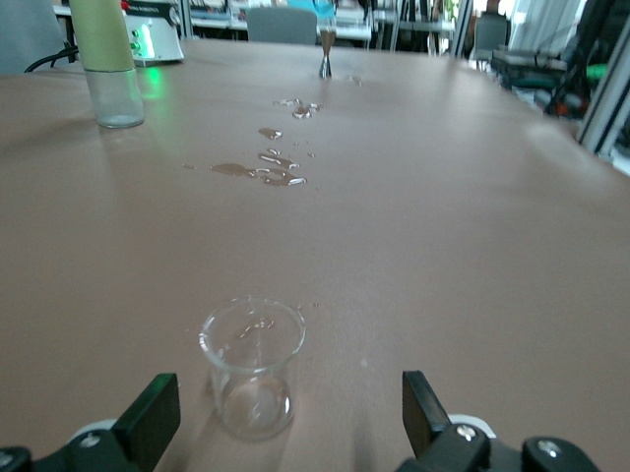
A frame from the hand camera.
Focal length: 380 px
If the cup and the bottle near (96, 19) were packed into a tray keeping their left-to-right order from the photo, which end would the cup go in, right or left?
Right.
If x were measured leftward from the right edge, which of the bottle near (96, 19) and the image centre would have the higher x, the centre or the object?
The object.
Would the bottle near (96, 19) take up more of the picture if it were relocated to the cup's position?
Yes.
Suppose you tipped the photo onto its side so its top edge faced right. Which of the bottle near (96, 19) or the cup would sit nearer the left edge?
The cup.
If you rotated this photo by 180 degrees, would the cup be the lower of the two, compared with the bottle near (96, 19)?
No.
